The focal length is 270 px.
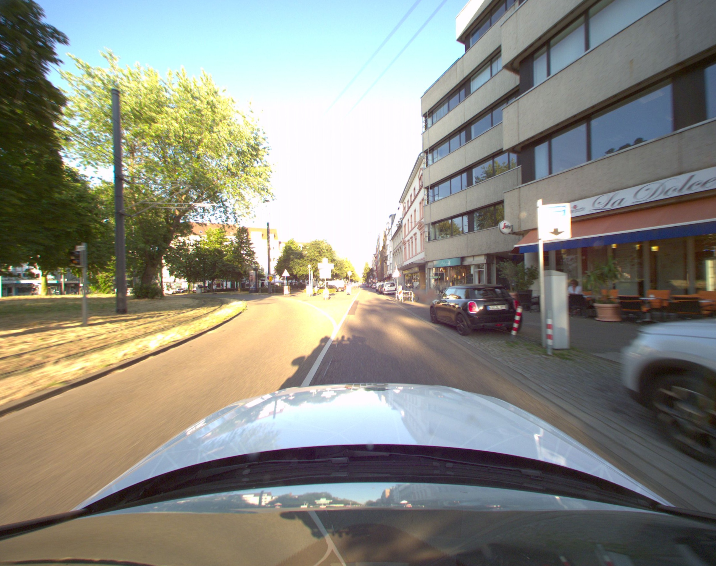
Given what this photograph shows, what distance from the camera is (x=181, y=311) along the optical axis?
17.9m

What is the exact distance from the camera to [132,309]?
16566 mm

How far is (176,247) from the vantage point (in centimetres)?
2627

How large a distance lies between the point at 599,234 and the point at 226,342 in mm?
11943

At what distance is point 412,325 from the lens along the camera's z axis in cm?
975

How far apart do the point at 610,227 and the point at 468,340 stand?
6.38 m

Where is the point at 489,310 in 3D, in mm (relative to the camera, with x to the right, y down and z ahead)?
(3121, 708, 6611)

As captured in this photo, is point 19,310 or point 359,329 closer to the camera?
point 359,329

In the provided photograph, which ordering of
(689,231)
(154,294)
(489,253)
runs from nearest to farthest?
(689,231)
(489,253)
(154,294)

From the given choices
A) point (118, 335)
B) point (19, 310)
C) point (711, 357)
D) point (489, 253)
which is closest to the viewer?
point (711, 357)

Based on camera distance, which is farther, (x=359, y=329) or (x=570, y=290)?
(x=570, y=290)

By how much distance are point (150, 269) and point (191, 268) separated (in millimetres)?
42670

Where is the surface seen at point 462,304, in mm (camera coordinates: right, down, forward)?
(2852, 644, 7656)

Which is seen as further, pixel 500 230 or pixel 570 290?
pixel 500 230

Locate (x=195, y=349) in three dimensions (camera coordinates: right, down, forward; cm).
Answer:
(-429, 171, 687)

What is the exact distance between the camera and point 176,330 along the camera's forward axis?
9.46 m

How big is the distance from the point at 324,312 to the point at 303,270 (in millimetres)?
33117

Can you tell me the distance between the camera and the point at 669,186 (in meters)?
7.81

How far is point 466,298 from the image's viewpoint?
25.0 feet

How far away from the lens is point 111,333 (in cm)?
936

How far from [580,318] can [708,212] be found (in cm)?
410

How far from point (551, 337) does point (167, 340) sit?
9.59m

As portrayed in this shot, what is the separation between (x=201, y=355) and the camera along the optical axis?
621cm
